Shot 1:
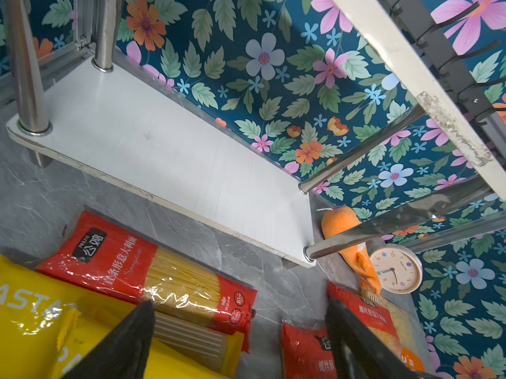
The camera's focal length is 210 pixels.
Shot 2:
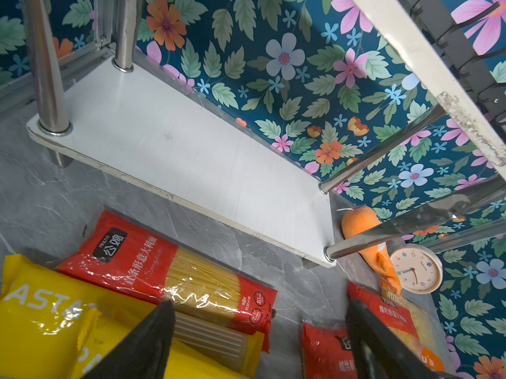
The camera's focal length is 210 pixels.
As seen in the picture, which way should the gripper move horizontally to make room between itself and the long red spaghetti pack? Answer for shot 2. right
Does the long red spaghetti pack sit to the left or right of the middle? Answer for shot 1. left
